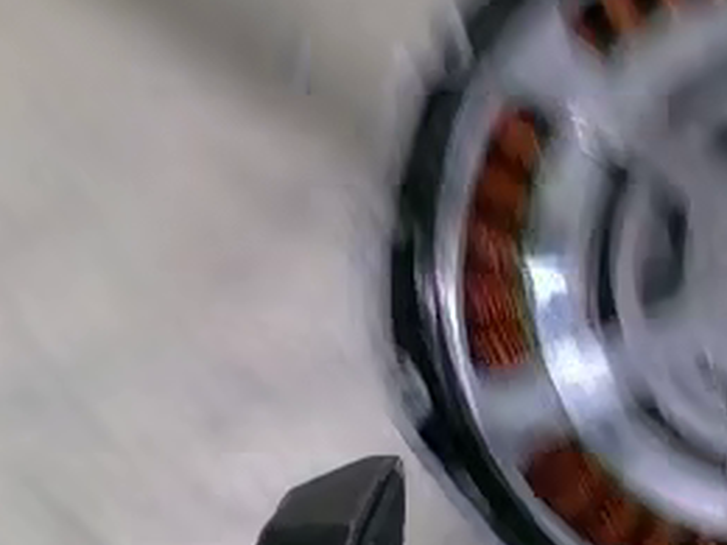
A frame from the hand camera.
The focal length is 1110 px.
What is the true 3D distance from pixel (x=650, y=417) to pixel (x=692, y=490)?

9 mm

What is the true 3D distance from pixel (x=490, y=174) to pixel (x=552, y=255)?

11 mm

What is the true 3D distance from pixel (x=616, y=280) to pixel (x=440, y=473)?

28 mm

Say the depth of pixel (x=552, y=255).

115 mm

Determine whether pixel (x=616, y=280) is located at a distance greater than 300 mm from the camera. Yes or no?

no

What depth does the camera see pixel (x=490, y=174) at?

117 mm

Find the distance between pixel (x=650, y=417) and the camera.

114 mm

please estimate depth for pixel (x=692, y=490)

113 mm

